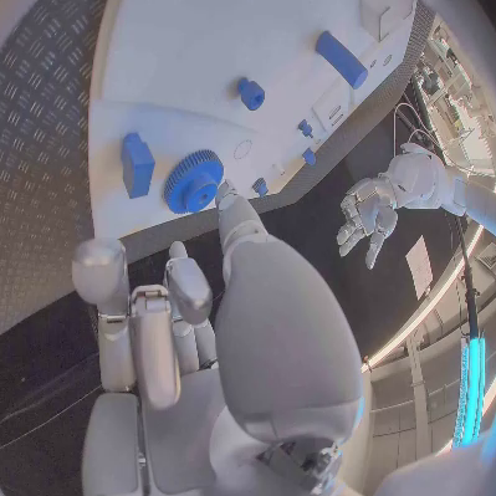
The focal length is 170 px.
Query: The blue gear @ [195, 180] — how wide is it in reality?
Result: It's about 5.4 centimeters across.
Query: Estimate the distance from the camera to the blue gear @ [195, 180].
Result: Close to 13.1 centimeters.
